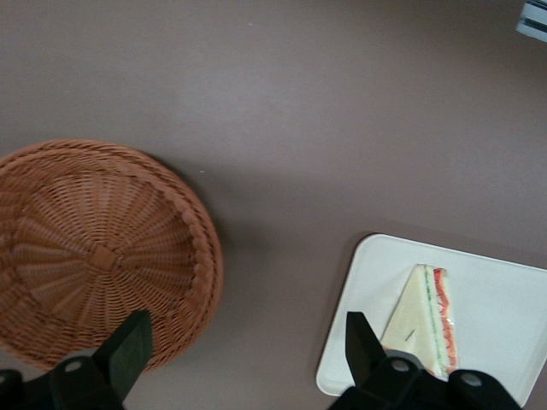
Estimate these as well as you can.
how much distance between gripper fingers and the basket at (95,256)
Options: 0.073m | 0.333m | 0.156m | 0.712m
0.333m
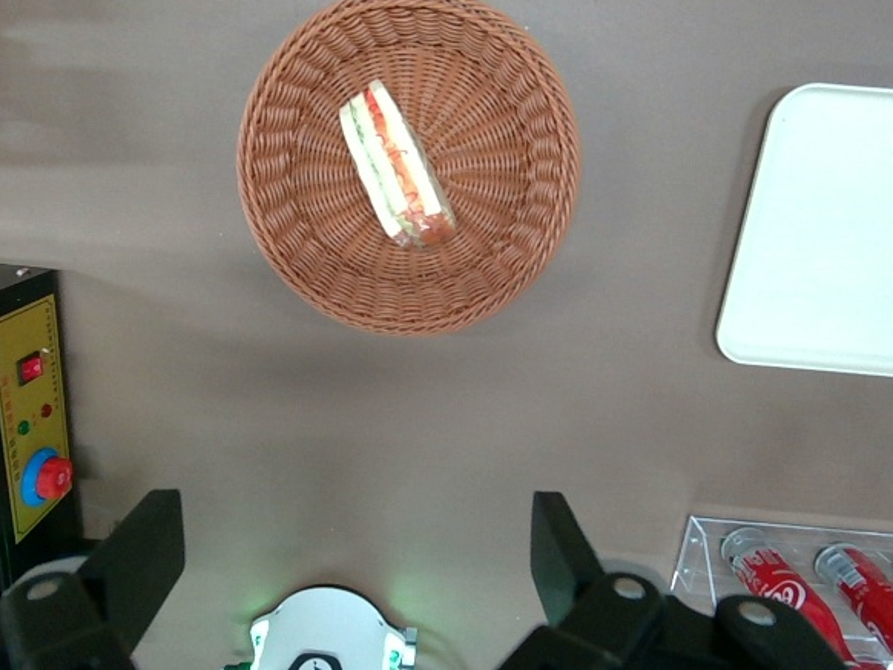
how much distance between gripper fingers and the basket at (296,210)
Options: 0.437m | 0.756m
0.437m
